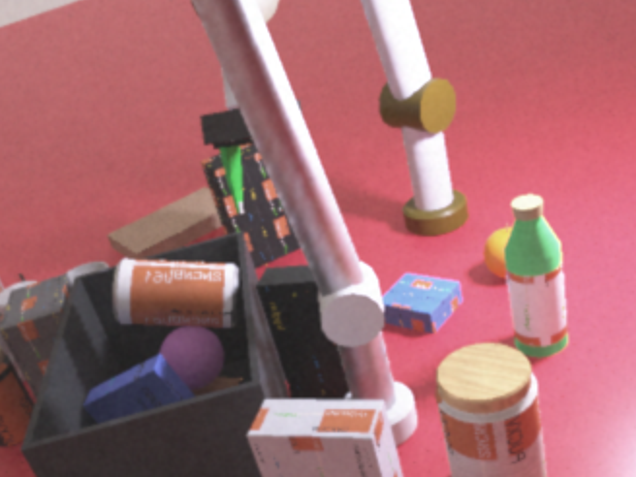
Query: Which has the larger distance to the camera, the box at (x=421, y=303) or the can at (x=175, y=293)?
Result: Farther: the box
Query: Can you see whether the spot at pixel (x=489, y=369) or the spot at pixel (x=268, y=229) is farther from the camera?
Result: The spot at pixel (x=268, y=229) is farther.
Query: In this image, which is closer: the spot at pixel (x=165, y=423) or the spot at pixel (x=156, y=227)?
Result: The spot at pixel (x=165, y=423) is in front.
